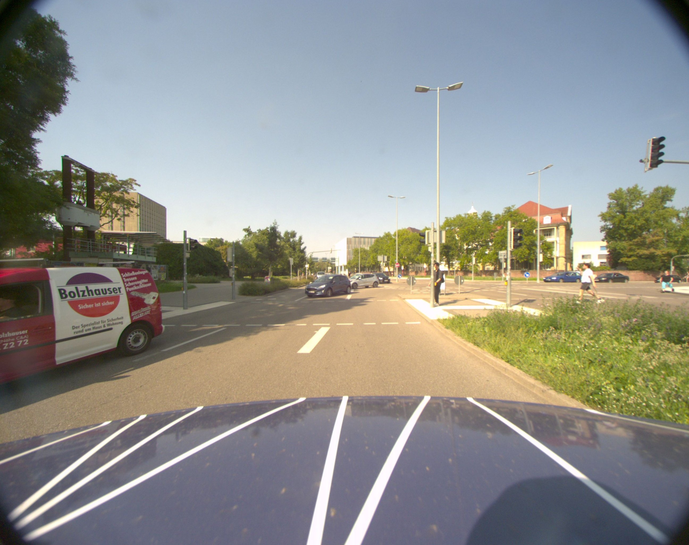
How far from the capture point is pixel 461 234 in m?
67.1

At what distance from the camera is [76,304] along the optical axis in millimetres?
3945

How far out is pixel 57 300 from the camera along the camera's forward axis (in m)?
3.79

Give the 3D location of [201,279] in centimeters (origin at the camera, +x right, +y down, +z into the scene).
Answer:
(-1777, 57, 2971)

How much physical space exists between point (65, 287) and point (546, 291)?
2279 cm

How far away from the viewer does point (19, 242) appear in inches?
478

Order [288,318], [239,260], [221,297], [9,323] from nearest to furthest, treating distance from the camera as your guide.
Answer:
[9,323], [288,318], [221,297], [239,260]

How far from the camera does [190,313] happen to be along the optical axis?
1063 cm

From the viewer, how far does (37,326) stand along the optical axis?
3.57m

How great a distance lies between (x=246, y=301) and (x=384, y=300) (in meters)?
8.29

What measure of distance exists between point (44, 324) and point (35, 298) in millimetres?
414

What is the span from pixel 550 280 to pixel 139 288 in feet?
125

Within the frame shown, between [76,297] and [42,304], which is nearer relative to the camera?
[42,304]

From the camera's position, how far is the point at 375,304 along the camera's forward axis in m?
12.2

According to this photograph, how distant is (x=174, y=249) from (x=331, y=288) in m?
34.0

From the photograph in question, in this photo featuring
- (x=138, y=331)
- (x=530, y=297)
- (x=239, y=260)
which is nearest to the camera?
(x=138, y=331)

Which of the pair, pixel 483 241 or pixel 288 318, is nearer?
pixel 288 318

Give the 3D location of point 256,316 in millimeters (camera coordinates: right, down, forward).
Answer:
(-3628, 1666, 9788)

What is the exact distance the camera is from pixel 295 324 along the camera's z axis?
8055 mm

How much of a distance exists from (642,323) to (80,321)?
9.59 meters

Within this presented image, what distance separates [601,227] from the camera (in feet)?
211

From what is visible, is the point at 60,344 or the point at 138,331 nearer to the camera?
the point at 60,344

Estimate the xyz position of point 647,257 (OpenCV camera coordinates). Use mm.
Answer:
(65193, -3856, 52255)
